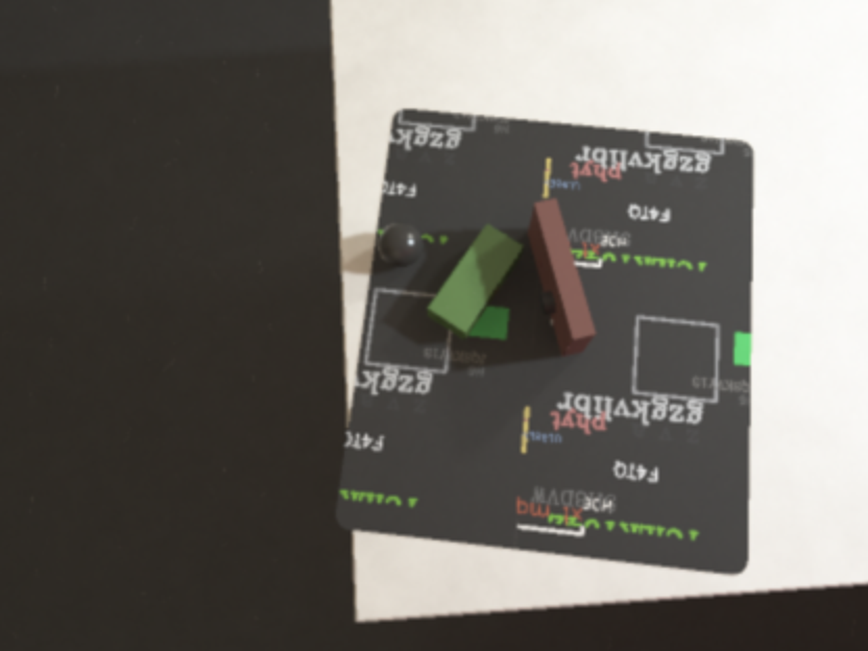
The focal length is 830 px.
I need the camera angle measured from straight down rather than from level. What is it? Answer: 14 deg
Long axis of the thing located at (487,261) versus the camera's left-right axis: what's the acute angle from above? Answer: 56 deg
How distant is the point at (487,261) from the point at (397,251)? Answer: 3.3 in
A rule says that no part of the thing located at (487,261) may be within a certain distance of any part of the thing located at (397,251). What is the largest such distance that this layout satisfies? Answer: 1.5 in
